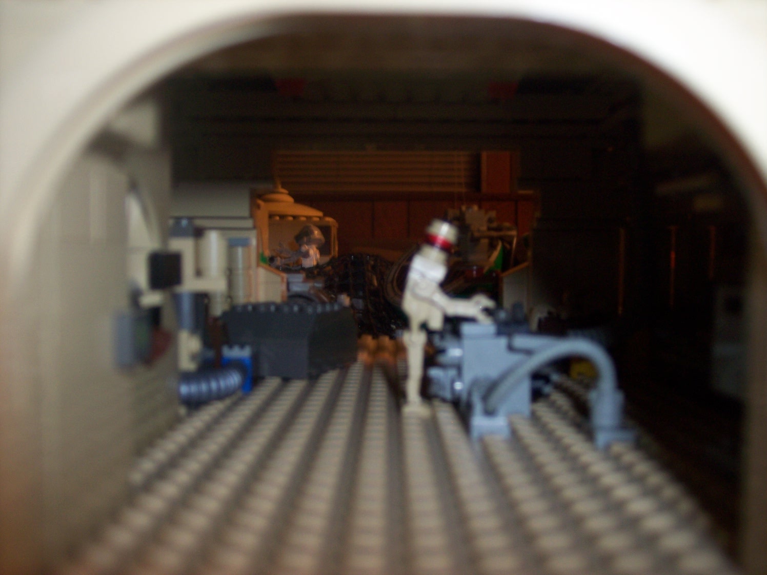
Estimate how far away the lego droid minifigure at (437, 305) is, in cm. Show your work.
Endpoints: (441, 220), (412, 409)
Real span ≈ 4.7 cm
Apparent span = √((441 - 412)² + (409 - 220)²) = 191 px
Focal length ≈ 860 px
Depth = focal length × real span / apparent span = 860 × 4.7 / 191 = 21.2 cm
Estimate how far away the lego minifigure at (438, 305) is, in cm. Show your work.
Endpoints: (442, 220), (409, 408)
Real span ≈ 4.6 cm
Apparent span = √((442 - 409)² + (408 - 220)²) = 191 px
Depth = focal length × real span / apparent span = 860 × 4.6 / 191 = 20.7 cm
